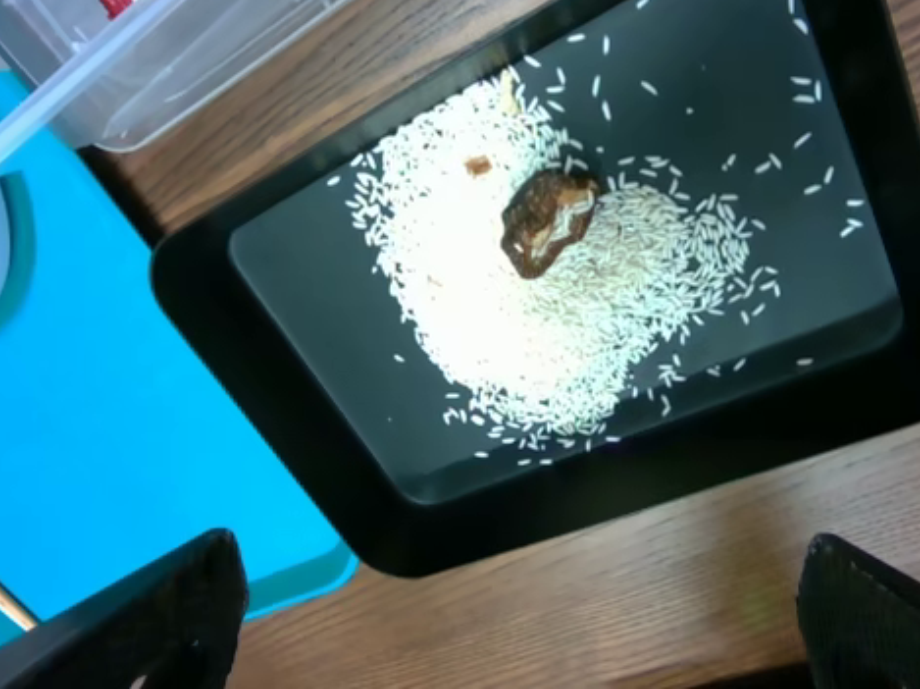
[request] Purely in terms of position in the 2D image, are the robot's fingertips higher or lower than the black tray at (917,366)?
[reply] Lower.
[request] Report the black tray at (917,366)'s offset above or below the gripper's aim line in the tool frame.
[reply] 4.3 centimeters down.
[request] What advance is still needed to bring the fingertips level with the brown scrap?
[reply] 15.8 centimeters.
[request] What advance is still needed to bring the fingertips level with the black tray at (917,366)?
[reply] 14.9 centimeters.
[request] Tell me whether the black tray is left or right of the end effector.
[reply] Right.
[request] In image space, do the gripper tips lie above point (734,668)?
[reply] Yes.
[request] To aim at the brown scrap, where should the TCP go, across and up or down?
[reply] 1.0 centimeters right, then 1.4 centimeters up.
